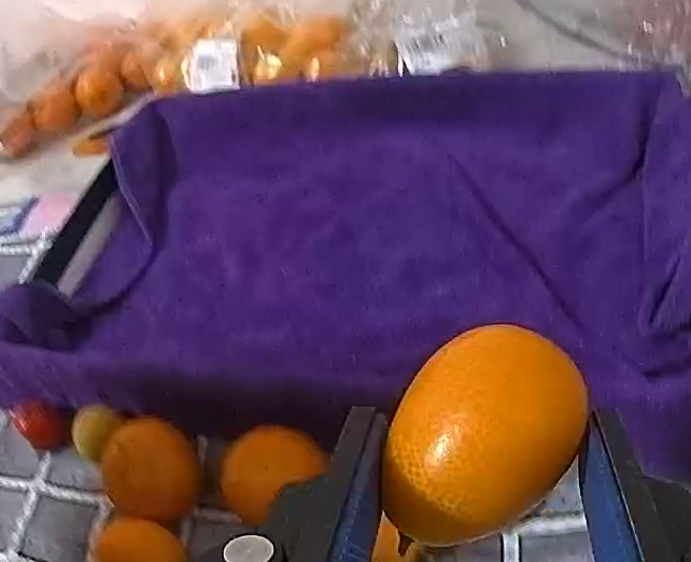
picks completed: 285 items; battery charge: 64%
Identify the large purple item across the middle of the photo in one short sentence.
It is a purple cloth that looks like a towel.
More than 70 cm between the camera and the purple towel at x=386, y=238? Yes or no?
no
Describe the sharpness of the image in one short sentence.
The image is somewhat soft and grainy, with the background looking blurry.
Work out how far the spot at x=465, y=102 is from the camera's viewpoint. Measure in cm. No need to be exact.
The range from the camera to the spot at x=465, y=102 is 35 cm.
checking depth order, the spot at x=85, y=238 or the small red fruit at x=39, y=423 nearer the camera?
The nearer to the camera, of the spot at x=85, y=238 and the small red fruit at x=39, y=423, is the small red fruit.
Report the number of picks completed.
285 items
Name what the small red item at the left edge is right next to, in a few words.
A small green-yellow fruit
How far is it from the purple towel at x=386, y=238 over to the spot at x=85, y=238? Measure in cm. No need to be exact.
The purple towel at x=386, y=238 and the spot at x=85, y=238 are 17 cm apart.
